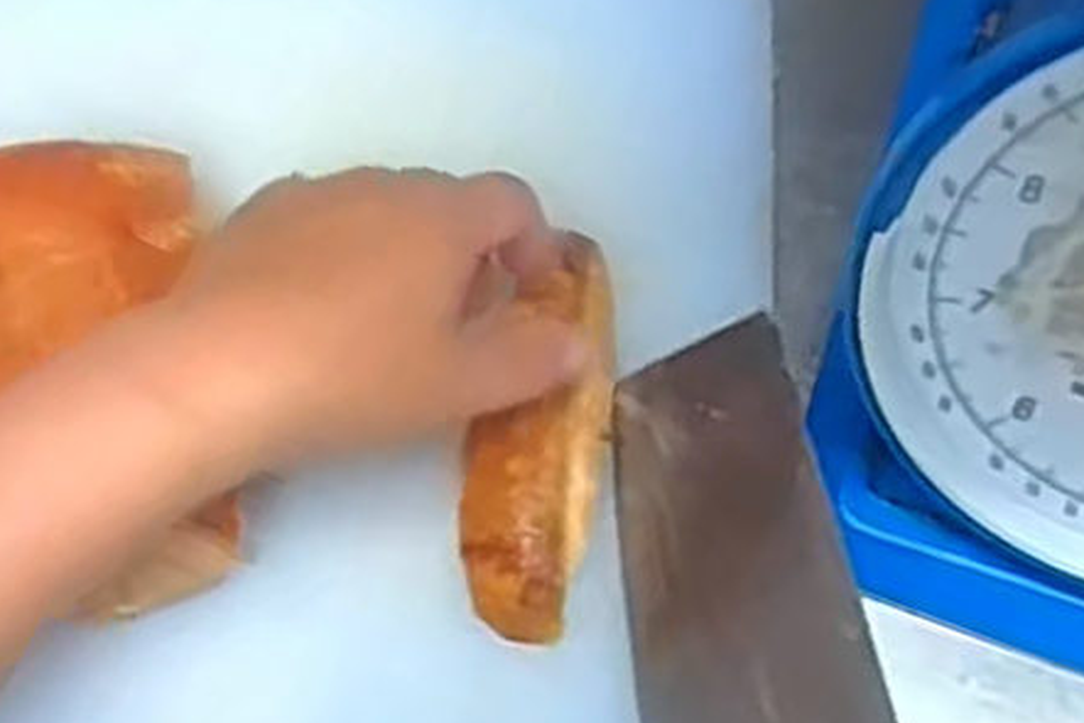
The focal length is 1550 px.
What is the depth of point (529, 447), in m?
0.489
